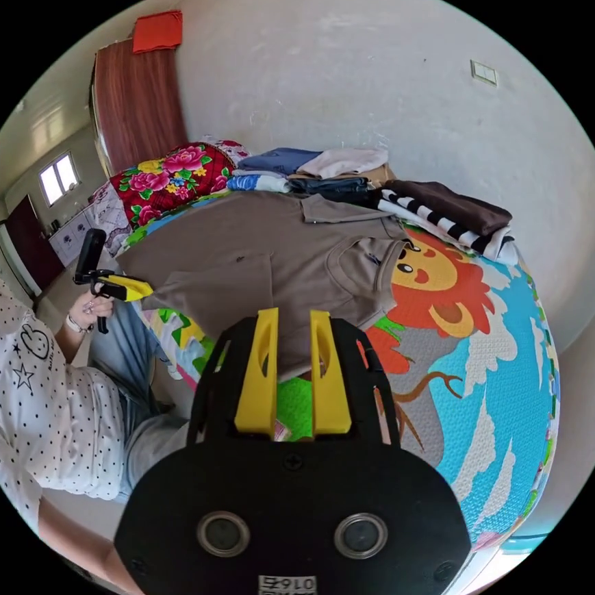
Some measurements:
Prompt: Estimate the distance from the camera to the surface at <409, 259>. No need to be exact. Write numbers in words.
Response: Forty-one centimetres

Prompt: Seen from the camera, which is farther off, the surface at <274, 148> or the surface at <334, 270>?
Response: The surface at <274, 148>

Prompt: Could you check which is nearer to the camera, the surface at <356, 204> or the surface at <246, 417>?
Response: The surface at <246, 417>

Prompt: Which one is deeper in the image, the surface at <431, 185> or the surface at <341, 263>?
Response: The surface at <431, 185>

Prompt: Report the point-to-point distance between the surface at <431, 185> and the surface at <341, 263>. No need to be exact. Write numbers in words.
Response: Sixty-three centimetres

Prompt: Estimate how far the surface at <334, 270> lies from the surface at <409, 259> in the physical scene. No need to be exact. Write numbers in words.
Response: Nineteen centimetres

